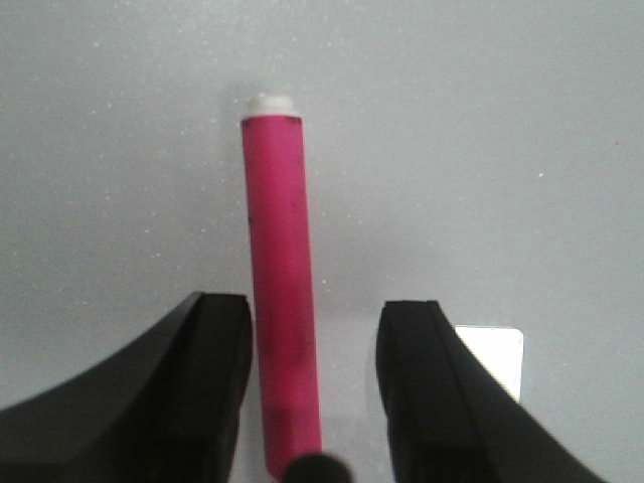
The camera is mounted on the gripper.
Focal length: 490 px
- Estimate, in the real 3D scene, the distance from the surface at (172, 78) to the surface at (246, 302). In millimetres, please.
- about 64 mm
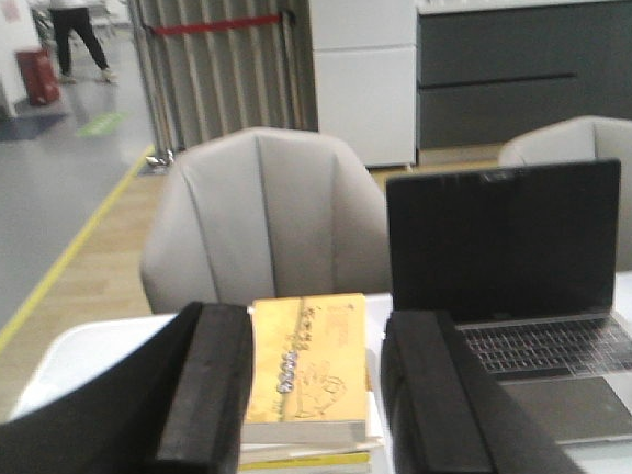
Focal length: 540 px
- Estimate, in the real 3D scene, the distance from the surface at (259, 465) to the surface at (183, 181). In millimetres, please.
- about 601 mm
